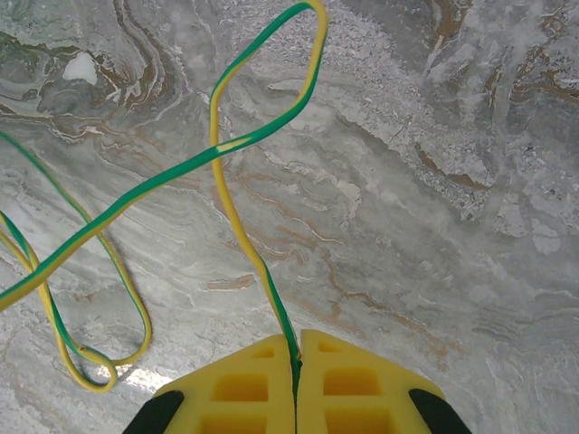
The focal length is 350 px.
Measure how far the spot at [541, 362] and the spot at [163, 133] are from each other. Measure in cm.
21.3
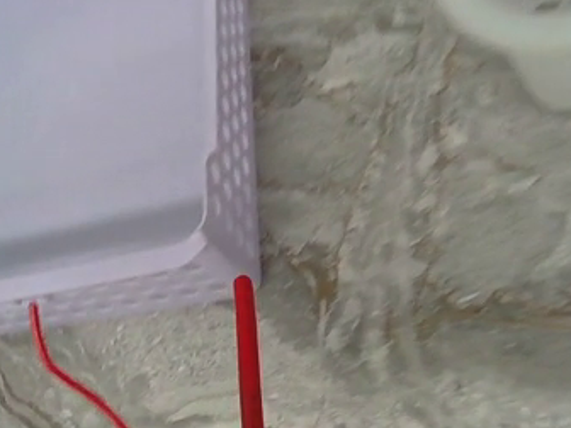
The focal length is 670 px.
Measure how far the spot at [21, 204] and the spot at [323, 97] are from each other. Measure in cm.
18.6
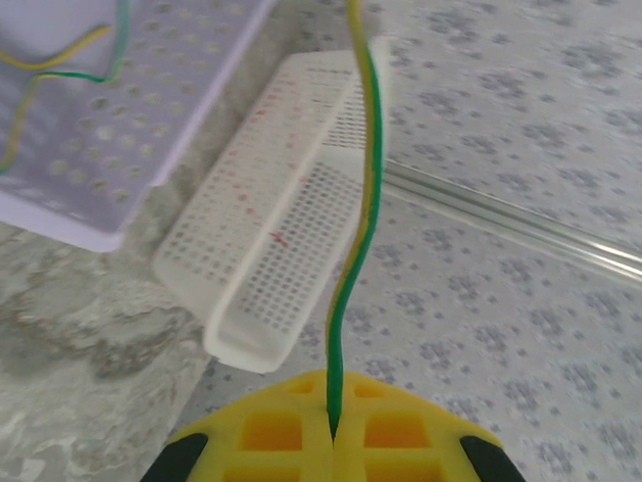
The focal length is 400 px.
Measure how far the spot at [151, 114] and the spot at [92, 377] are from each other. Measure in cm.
26.0
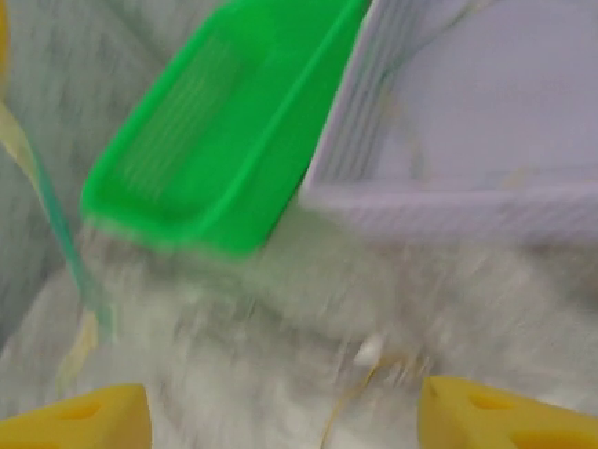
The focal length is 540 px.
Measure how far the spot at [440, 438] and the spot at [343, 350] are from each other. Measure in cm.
35.6
